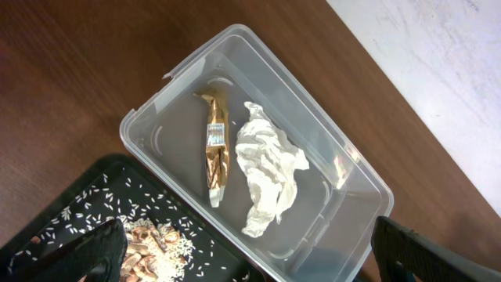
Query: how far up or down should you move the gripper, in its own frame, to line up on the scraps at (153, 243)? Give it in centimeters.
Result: The gripper's vertical error to the scraps at (153, 243), expressed in its own frame, is 18.8 cm down.
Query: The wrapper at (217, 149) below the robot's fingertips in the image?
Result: No.
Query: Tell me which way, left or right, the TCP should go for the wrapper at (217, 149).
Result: Easy: left.
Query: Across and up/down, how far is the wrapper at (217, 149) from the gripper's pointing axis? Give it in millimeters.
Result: Go 46 mm to the left and 87 mm down.
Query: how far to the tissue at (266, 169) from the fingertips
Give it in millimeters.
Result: Around 260 mm, I'd say.
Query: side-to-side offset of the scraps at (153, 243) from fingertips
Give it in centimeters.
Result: Close to 12.6 cm to the left.
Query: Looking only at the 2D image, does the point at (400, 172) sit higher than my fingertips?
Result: Yes.
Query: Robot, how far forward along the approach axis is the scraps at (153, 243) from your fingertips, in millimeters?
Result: 163 mm in the pointing direction.
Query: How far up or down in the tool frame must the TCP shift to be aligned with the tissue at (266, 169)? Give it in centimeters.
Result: The gripper's vertical error to the tissue at (266, 169), expressed in its own frame, is 11.9 cm down.
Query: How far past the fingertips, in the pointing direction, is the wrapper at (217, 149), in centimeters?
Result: 23.0 cm forward.
